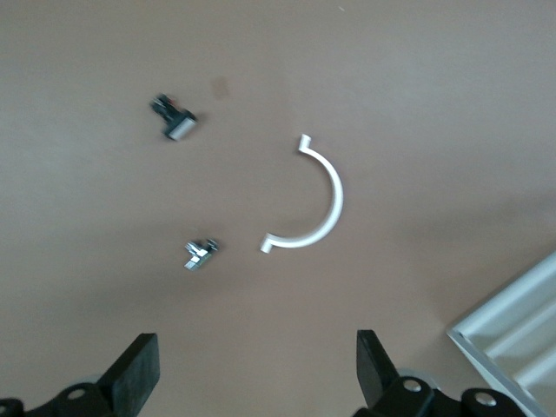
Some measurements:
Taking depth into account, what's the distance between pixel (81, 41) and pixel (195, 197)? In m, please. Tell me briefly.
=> Between pixel (81, 41) and pixel (195, 197), the distance is 0.280 m.
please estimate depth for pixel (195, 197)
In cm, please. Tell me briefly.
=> The z-distance from the camera to pixel (195, 197) is 53.8 cm.
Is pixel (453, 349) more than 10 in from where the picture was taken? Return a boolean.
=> True
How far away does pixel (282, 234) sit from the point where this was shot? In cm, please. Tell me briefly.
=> Pixel (282, 234) lies at roughly 55.4 cm from the camera.
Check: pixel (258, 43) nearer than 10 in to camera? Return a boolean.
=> False
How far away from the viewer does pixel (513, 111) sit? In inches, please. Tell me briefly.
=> The camera sees pixel (513, 111) at a depth of 20.9 in.
